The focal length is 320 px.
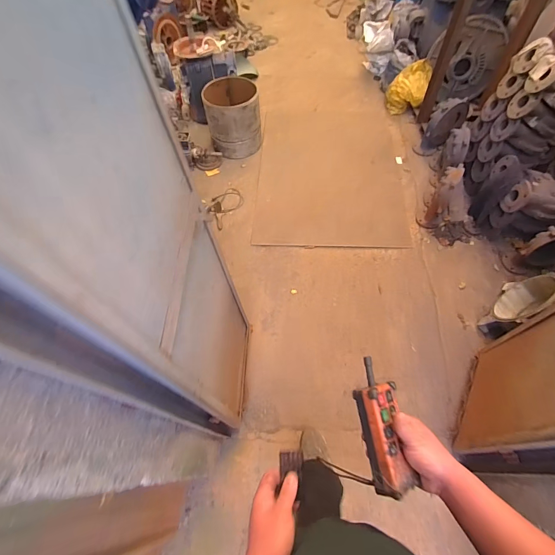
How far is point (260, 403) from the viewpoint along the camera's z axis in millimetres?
1557

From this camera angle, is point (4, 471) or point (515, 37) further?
point (515, 37)

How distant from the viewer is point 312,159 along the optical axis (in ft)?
7.816

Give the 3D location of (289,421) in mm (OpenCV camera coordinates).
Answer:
(58, 688, 1523)

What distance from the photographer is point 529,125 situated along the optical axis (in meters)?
1.717

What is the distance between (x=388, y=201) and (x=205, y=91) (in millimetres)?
1524

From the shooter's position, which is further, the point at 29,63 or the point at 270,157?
the point at 270,157

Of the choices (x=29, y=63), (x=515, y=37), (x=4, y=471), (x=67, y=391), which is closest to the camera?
(x=29, y=63)

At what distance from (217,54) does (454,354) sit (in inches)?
101.74

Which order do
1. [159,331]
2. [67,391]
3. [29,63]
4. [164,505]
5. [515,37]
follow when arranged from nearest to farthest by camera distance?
1. [29,63]
2. [67,391]
3. [159,331]
4. [164,505]
5. [515,37]

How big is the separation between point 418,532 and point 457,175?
67.62 inches

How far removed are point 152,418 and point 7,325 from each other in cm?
48.3

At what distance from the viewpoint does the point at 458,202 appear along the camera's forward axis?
80.95 inches

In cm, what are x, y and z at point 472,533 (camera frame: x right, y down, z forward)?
(27.3, 35.9, 44.6)

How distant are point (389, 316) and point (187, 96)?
224.4 centimetres

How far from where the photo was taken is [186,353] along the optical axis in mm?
799

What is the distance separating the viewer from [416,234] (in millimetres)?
2016

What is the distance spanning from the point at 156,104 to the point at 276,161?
183.4 cm

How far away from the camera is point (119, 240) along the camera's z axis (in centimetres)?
51.6

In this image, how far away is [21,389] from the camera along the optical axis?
41.3 centimetres

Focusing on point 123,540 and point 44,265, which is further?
point 123,540

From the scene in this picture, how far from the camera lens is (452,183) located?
1759 mm

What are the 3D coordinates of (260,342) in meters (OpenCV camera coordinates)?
(-0.093, 0.352, 1.725)
